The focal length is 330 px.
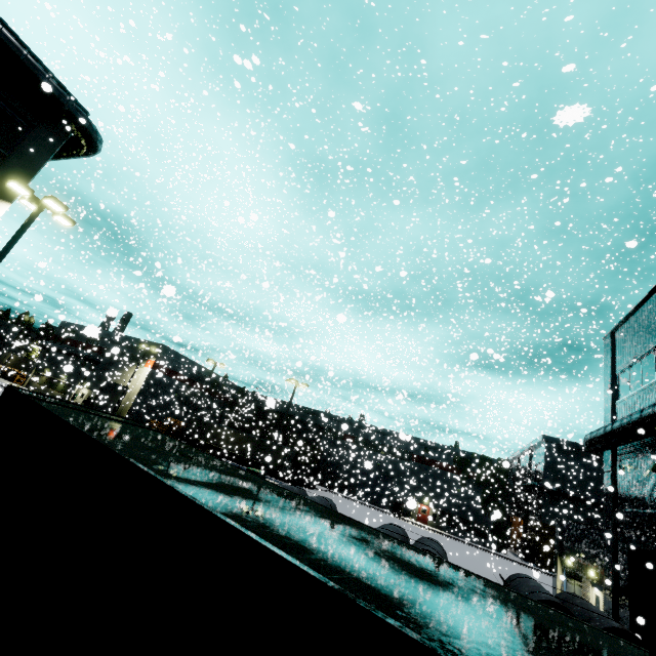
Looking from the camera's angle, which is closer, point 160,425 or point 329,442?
point 160,425

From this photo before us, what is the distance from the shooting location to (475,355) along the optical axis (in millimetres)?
7133

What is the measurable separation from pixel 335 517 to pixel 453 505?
5013cm

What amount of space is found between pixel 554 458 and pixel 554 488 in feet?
13.7

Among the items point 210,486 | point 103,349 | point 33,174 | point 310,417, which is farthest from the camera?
point 310,417

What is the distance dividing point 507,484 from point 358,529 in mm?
52233

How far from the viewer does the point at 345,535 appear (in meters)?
2.39

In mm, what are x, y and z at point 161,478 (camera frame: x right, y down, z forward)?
(-1118, 1008, 2201)

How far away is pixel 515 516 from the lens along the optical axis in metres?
57.8

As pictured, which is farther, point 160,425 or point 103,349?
point 103,349

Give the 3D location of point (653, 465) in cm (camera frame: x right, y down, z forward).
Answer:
(1251, 530, 1261)

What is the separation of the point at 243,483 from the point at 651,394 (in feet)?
59.1

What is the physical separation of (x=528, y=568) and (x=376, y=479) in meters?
20.1

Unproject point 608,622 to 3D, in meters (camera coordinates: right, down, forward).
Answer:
(4.42, 4.65, 5.17)

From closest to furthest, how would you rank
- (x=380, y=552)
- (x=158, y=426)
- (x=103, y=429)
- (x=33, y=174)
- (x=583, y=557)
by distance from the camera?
1. (x=380, y=552)
2. (x=103, y=429)
3. (x=33, y=174)
4. (x=583, y=557)
5. (x=158, y=426)

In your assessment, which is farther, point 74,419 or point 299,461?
point 299,461

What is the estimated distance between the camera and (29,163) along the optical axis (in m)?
13.8

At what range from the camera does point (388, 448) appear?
5041 centimetres

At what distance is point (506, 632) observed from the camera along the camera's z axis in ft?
4.85

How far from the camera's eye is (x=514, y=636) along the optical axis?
4.83 ft

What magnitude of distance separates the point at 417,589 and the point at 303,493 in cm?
824

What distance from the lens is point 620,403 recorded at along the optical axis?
16.4 meters

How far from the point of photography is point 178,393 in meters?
47.5
